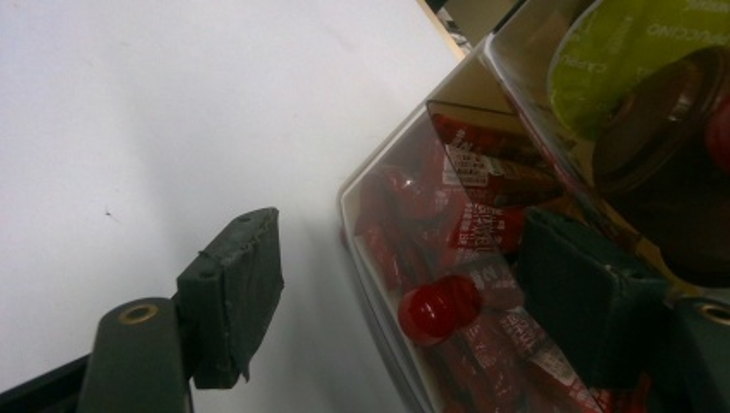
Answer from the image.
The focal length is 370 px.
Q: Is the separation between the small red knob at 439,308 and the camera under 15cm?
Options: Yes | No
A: Yes
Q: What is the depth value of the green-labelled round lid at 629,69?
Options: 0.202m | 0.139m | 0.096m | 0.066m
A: 0.096m
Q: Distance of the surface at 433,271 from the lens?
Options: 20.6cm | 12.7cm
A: 12.7cm
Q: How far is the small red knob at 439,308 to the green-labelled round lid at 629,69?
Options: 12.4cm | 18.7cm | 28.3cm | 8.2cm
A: 8.2cm
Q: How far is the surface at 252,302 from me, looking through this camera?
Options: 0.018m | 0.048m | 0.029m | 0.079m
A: 0.079m
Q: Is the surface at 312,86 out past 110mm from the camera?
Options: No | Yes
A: Yes
